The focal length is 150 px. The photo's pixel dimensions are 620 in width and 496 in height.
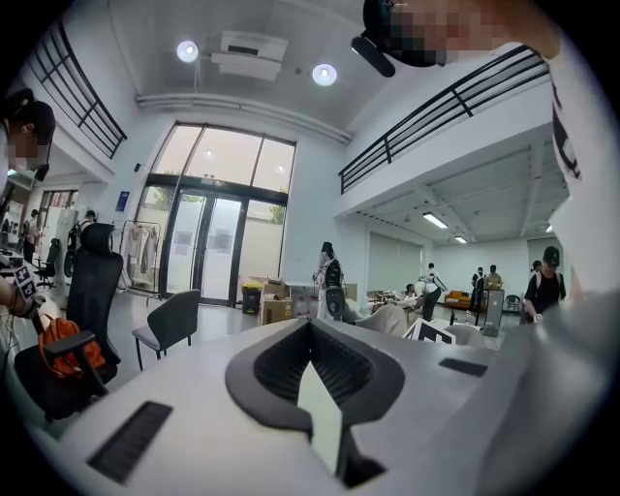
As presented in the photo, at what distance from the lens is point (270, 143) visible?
11.705ft

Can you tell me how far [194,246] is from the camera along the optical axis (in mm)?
2701

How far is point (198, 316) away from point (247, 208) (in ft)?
8.110

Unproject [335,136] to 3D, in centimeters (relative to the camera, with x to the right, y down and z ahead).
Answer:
(79.7, -331.0, 365.7)

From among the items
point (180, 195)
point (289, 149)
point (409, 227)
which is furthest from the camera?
point (409, 227)

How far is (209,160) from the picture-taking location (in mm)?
2927

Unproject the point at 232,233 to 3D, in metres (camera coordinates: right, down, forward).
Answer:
(-1.684, -0.328, 3.058)

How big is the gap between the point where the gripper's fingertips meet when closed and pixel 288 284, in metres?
2.644

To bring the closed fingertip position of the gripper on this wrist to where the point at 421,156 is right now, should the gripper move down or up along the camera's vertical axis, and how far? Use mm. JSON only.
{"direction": "up", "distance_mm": 1405}

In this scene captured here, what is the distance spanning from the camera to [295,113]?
3024mm

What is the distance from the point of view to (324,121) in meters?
3.462

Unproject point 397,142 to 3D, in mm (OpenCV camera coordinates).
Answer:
(1658, -1972, 2136)

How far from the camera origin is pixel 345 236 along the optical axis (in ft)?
12.555

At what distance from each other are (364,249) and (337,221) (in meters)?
1.160

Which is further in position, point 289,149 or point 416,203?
point 289,149

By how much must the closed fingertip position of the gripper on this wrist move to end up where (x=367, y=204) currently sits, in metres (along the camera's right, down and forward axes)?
(1.251, -0.987, 2.824)

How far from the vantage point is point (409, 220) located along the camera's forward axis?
3.079 m

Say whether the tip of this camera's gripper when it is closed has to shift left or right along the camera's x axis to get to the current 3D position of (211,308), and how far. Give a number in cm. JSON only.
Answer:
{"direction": "left", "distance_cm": 203.2}

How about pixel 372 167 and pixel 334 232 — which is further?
pixel 334 232

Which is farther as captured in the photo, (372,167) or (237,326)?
(372,167)

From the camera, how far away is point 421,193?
2.098 meters

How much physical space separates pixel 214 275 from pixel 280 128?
4091 mm

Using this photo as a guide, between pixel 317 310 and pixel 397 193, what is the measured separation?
103.31 inches

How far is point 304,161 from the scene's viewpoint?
3594 mm

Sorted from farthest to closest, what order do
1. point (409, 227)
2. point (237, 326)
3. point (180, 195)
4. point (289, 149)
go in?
point (409, 227) > point (289, 149) > point (180, 195) > point (237, 326)

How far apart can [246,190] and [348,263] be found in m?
3.149

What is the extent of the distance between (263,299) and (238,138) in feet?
13.655
